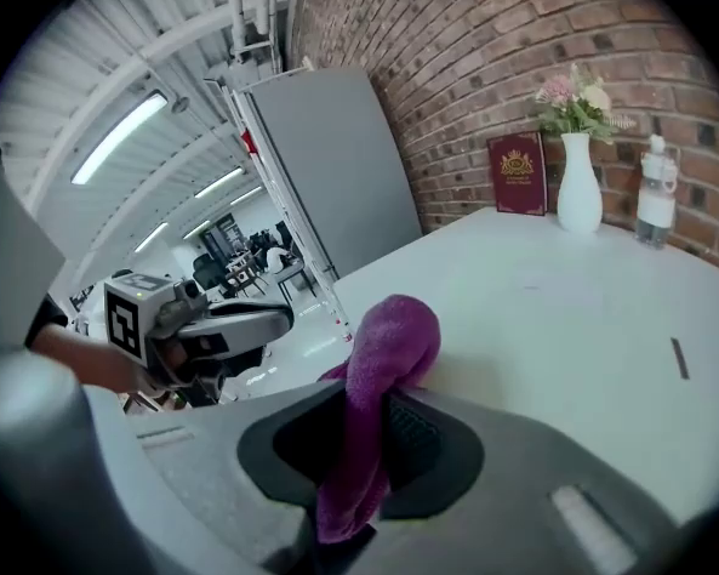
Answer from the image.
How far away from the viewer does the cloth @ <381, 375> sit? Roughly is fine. 9 centimeters
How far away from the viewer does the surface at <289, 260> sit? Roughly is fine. 391 centimeters
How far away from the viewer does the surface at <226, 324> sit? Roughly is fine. 14 centimeters
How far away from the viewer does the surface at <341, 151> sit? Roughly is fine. 65 centimeters
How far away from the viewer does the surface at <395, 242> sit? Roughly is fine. 88 centimeters
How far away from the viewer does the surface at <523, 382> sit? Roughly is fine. 13 centimeters
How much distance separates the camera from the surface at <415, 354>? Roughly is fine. 10 centimeters
